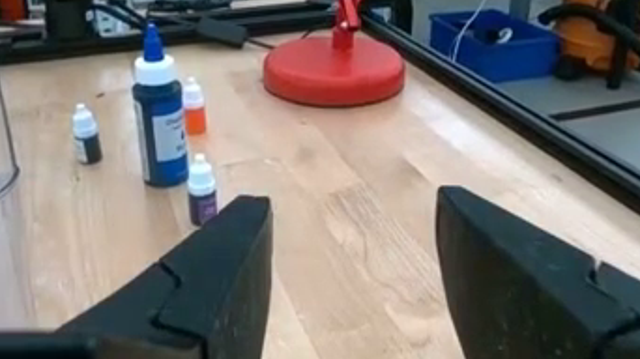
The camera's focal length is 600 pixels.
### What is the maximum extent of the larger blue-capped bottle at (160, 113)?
12.3 cm.

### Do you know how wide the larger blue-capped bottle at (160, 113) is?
3.3 cm.

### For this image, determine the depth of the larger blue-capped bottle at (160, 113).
43.1 cm.

